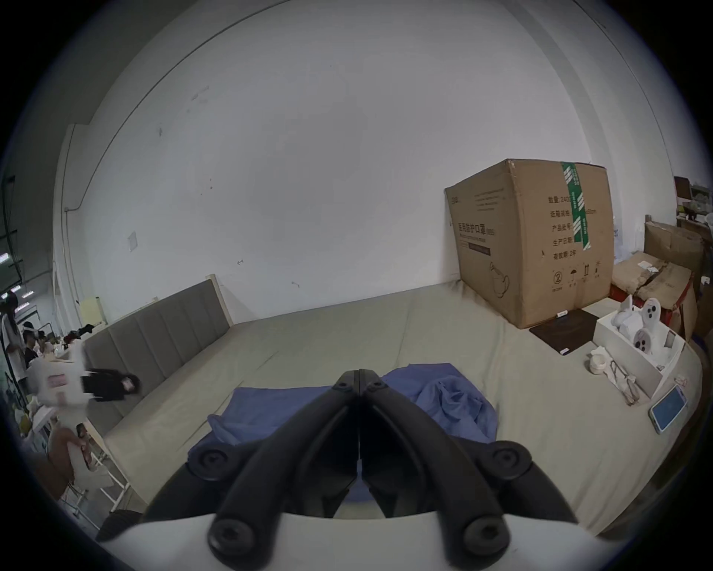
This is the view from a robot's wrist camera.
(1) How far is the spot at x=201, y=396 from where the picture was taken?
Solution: The depth is 53.5 centimeters.
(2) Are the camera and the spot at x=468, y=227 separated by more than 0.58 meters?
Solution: yep
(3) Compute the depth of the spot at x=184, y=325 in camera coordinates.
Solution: Looks like 89.8 centimeters.
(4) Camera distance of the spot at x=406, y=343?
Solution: It's about 63.0 centimeters away.
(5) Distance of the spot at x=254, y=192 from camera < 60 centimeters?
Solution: nope
